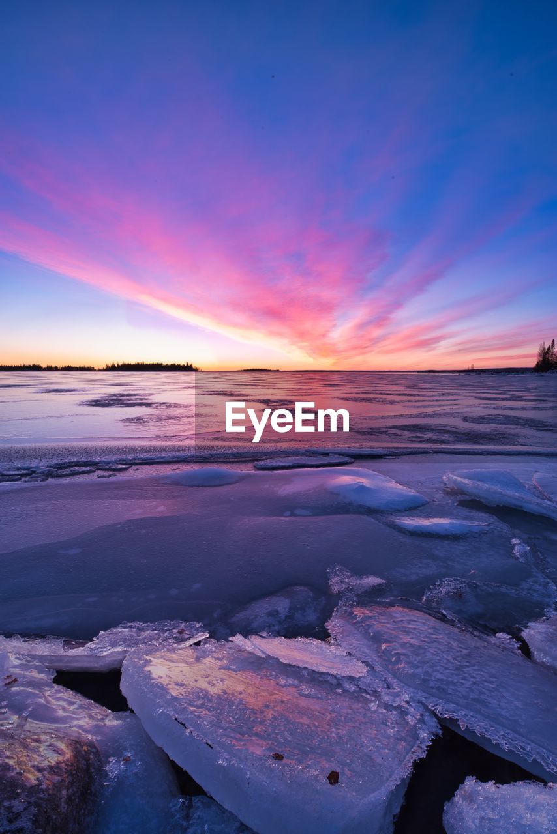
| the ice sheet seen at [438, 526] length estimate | 0.4 metres |
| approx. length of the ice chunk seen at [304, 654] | 0.4 metres |
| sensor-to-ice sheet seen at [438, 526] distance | 1.7 metres |
